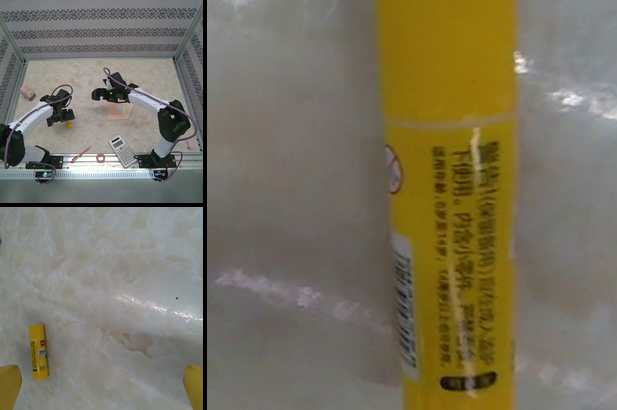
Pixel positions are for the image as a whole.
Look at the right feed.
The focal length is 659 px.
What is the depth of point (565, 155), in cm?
14.3
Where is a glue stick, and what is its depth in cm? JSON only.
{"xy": [449, 214], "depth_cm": 12.2}
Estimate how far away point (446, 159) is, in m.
0.119
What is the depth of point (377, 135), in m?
0.142
